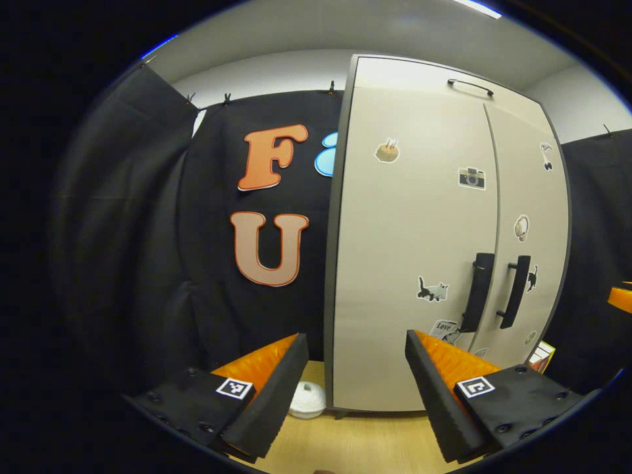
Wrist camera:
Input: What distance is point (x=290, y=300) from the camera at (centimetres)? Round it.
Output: Looks like 90 centimetres.
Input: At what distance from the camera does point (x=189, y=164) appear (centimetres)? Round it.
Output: 89 centimetres from the camera.
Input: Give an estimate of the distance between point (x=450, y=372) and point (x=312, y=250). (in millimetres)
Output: My estimate is 789 millimetres.
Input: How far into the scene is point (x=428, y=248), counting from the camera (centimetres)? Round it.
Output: Roughly 31 centimetres.
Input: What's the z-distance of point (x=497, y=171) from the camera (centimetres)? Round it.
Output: Somewhere near 27 centimetres.
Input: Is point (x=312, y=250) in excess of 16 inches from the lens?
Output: yep
